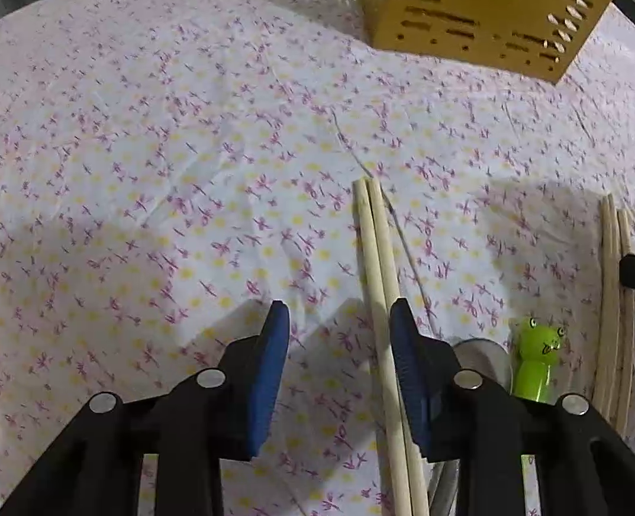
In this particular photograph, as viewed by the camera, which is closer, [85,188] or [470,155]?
[85,188]

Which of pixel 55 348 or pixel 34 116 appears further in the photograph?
pixel 34 116

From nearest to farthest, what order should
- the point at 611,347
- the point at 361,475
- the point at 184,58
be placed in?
the point at 361,475
the point at 611,347
the point at 184,58

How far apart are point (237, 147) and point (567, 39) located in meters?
0.230

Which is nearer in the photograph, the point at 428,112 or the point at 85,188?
the point at 85,188

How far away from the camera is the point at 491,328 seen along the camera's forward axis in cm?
14.1

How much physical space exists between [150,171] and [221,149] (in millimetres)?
35

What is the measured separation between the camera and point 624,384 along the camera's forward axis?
0.134m

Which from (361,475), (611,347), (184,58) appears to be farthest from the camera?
(184,58)

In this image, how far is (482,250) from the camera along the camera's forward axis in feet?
0.506

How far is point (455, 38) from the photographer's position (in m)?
0.188

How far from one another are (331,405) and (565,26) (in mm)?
261

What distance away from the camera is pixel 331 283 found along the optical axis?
0.469 feet

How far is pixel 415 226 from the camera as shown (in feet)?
0.509

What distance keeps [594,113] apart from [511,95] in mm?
87

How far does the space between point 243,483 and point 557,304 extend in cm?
15.7

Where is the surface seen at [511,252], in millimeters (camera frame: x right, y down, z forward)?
(91, -1, 155)

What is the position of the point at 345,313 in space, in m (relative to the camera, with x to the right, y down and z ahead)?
(0.011, 0.022, 0.139)

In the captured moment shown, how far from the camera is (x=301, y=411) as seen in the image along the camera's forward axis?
125 mm

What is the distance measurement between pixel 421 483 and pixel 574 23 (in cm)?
27.6

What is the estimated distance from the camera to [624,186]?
18.1 cm

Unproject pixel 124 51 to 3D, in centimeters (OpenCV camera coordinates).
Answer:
(-12.4, -12.5, 17.9)

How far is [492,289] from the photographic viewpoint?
0.486ft
